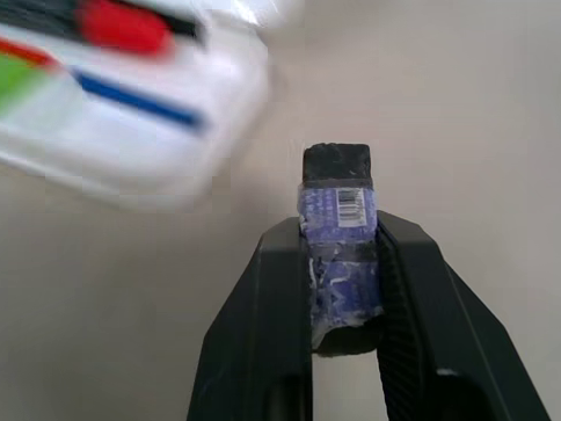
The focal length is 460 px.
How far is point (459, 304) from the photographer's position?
2.56 inches

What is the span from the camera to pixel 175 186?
0.500 ft

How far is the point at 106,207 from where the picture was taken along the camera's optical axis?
0.15m

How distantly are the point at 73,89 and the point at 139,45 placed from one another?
0.03 meters

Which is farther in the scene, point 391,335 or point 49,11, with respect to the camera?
point 49,11

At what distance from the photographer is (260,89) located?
0.18 meters

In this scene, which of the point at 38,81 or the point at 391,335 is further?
the point at 38,81

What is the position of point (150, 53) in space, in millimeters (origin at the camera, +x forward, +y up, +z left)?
(184, 63, 53)

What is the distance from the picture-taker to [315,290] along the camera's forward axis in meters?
0.08

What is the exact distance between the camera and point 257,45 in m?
0.20

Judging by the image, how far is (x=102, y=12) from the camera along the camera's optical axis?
0.18 metres

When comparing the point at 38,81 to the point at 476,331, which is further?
the point at 38,81

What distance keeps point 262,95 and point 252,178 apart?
0.04 m

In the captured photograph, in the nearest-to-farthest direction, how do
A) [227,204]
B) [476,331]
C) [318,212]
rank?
1. [476,331]
2. [318,212]
3. [227,204]

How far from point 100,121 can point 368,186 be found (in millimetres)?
114

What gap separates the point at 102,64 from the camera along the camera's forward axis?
18.3 cm

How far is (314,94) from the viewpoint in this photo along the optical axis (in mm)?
183

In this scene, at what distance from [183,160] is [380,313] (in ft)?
0.33

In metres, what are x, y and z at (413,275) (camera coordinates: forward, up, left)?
(0.069, -0.010, -0.020)

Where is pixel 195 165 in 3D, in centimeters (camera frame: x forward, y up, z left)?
(15.8, 1.6, 2.9)

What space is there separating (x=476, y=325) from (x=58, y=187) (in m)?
0.14

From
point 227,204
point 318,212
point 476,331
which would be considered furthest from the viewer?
point 227,204

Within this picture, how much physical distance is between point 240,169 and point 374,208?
0.252 feet
